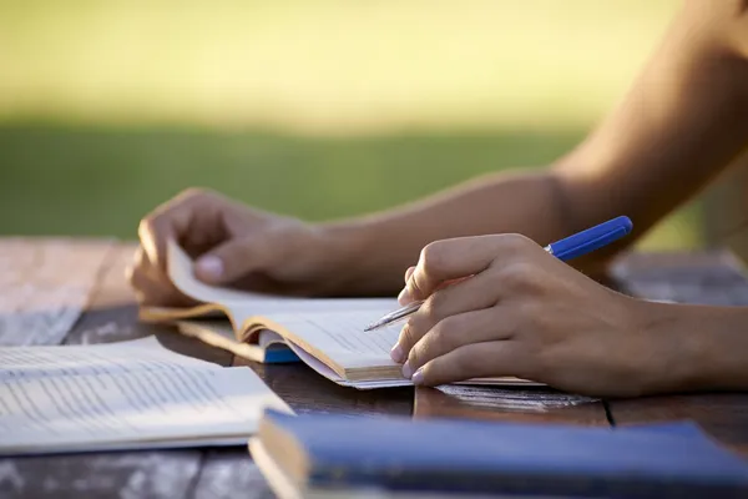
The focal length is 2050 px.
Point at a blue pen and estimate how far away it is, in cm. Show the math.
Pixel: (556, 250)
Edges: (364, 329), (631, 225)
Size in pixels = √((631 − 364)² + (329 − 225)²) = 287 px
True size ≈ 13.8 cm
Distance from the camera = focal length × true size / size in pixels = 2050 × 13.8 / 287 = 98.6 cm
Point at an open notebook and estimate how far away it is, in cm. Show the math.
Pixel: (293, 329)
Edges: (143, 307), (525, 382)
Size in pixels = √((525 − 143)² + (382 − 307)²) = 389 px
True size ≈ 19.6 cm
Distance from the camera = focal length × true size / size in pixels = 2050 × 19.6 / 389 = 103.3 cm
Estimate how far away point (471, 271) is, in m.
0.945
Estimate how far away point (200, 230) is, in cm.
124.3
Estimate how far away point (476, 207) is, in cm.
123.7
